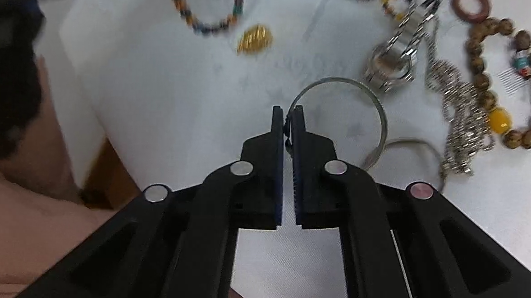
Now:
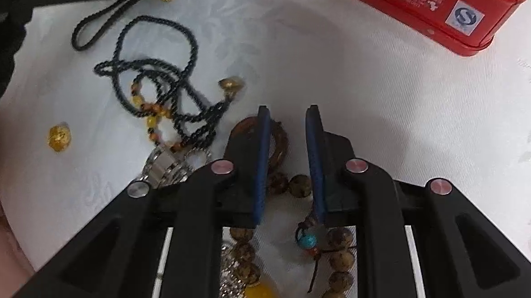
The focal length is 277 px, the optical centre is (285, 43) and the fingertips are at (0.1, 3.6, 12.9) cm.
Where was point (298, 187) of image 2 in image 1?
[506, 27]
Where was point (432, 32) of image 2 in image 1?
out of view
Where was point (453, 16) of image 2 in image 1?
out of view
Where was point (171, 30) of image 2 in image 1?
out of view
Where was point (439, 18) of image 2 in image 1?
out of view
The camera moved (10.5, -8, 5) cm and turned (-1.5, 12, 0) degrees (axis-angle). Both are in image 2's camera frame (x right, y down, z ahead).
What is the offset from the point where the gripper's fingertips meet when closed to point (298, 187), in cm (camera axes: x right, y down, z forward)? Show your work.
In image 1: (506, 27)
Lens distortion: too large to triangulate
Estimated depth ≈ 11.3 cm
Right of the camera ≈ 0.6 cm
Down from the camera ≈ 6.5 cm
From the fingertips = (right, down, depth) - fingertips = (0.6, 6.5, 11.3) - (0.1, 3.6, 12.9) = (0.5, 2.9, -1.6) cm
Would the fingertips close on that exact spot? no
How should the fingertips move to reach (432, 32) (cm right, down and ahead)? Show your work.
In image 1: out of view, so can't triangulate
Estimated depth ≈ 13.4 cm
Right of the camera ≈ 7.9 cm
Down from the camera ≈ -0.6 cm
From the fingertips = (right, down, depth) - fingertips = (7.9, -0.6, 13.4) - (0.1, 3.6, 12.9) = (7.8, -4.2, 0.5) cm
Would the fingertips close on that exact spot? no
